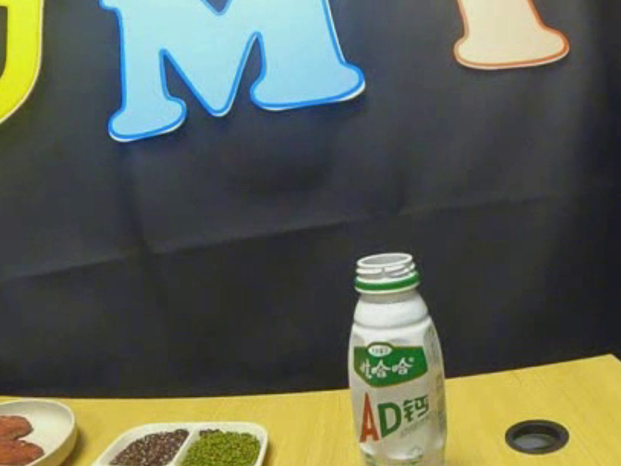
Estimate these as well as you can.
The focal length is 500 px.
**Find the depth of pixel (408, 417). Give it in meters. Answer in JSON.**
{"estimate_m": 0.27}

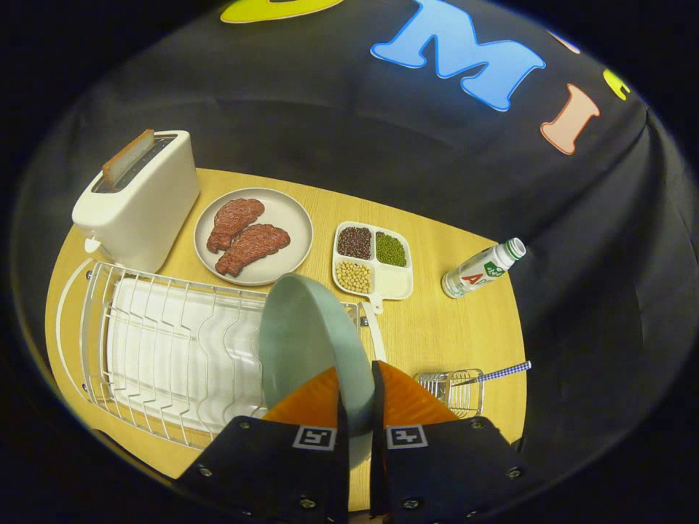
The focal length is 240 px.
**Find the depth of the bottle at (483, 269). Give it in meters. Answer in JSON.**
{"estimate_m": 0.38}

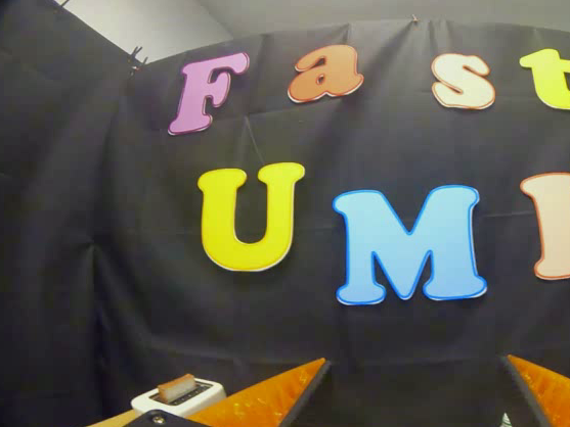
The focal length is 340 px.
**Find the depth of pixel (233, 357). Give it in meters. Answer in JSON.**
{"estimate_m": 0.82}

